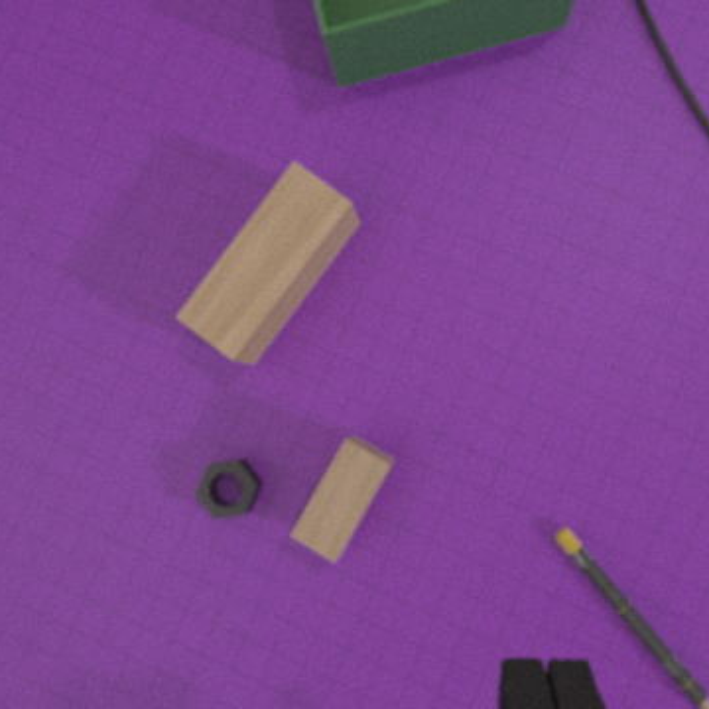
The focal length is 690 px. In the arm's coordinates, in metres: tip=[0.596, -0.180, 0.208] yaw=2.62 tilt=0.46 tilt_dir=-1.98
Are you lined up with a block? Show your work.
Block: pixel (343, 497)
Going straight down, the gripper lands at: (476, 508)
Gap right in the image ≈ -0.060 m
Gap up in the image ≈ 0.010 m
Image right, in the arm's axes = (cos(yaw), sin(yaw)) = (cos(2.62), sin(2.62)) = (-0.867, 0.498)
Image up, in the arm's axes = (-sin(yaw), cos(yaw)) = (-0.498, -0.867)
Move = gap right × image right + gap up × image up = -0.060 × (-0.867, 0.498) + 0.010 × (-0.498, -0.867) = (0.047, -0.039) m
Goal = tip + move = (0.596, -0.180) + (0.047, -0.039) = (0.643, -0.219) m
Distance to move = √(0.047² + (-0.039)²) = 0.061 m
Lined up (within 0.02 m)? 0.061 ≥ 0.02, so no
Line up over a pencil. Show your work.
Pencil: pixel (633, 619)
Going straight down, the gripper lands at: (476, 508)
Gap right in the image ≈ 0.071 m
Gap up in the image ≈ -0.048 m
Image right, in the arm's axes = (cos(yaw), sin(yaw)) = (cos(2.62), sin(2.62)) = (-0.867, 0.498)
Image up, in the arm's axes = (-sin(yaw), cos(yaw)) = (-0.498, -0.867)
Move = gap right × image right + gap up × image up = 0.071 × (-0.867, 0.498) + (-0.048) × (-0.498, -0.867) = (-0.038, 0.077) m
Goal = tip + move = (0.596, -0.180) + (-0.038, 0.077) = (0.558, -0.103) m
Distance to move = √((-0.038)² + 0.077²) = 0.086 m
Lined up before moving (within 0.02 m)? 0.086 ≥ 0.02, so no
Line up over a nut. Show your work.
Nut: pixel (211, 491)
Going straight down, the gripper lands at: (476, 508)
Gap right in the image ≈ -0.127 m
Gap up in the image ≈ 0.008 m
Image right, in the arm's axes = (cos(yaw), sin(yaw)) = (cos(2.62), sin(2.62)) = (-0.867, 0.498)
Image up, in the arm's axes = (-sin(yaw), cos(yaw)) = (-0.498, -0.867)
Move = gap right × image right + gap up × image up = -0.127 × (-0.867, 0.498) + 0.008 × (-0.498, -0.867) = (0.106, -0.070) m
Goal = tip + move = (0.596, -0.180) + (0.106, -0.070) = (0.702, -0.250) m
Distance to move = √(0.106² + (-0.070)²) = 0.127 m
Lined up before moving (within 0.02 m)? 0.127 ≥ 0.02, so no
